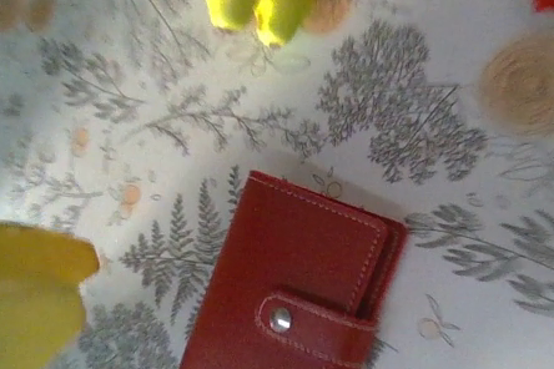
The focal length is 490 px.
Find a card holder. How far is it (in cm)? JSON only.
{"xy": [285, 328], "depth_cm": 19.8}
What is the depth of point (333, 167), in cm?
22.2
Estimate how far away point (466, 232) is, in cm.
19.5
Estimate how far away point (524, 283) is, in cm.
18.4
